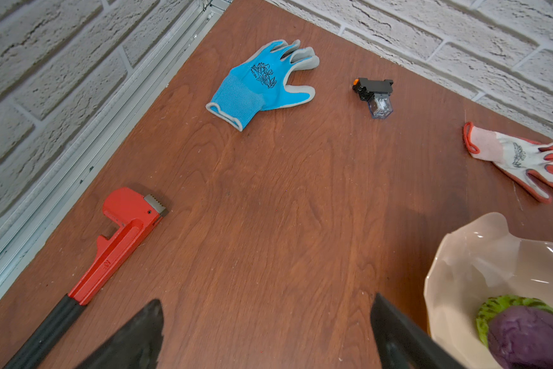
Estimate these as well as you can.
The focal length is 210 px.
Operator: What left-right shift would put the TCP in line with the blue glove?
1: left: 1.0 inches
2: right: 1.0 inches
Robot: 1: left: 1.0 inches
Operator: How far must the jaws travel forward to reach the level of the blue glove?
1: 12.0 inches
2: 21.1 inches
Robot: 1: 12.0 inches
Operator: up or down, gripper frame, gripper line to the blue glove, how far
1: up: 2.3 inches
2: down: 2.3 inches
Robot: 1: up: 2.3 inches
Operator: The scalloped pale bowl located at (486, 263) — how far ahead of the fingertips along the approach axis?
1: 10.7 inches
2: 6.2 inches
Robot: 2: 6.2 inches
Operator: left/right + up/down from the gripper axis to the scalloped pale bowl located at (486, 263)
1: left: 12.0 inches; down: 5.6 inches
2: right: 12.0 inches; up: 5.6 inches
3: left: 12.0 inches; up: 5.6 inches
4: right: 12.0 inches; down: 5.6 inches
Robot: 4: right: 12.0 inches; down: 5.6 inches
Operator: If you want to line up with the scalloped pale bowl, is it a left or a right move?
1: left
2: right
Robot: 2: right
